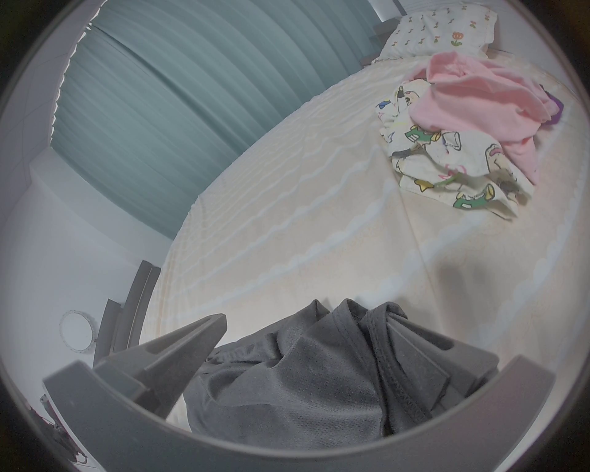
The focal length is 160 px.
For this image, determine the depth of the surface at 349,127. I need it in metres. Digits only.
0.287

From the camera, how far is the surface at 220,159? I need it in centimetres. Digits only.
128.1

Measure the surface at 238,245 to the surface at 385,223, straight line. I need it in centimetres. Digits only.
26.1

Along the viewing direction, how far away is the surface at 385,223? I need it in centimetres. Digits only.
14.4

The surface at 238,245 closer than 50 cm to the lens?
yes

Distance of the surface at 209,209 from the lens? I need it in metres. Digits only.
0.659

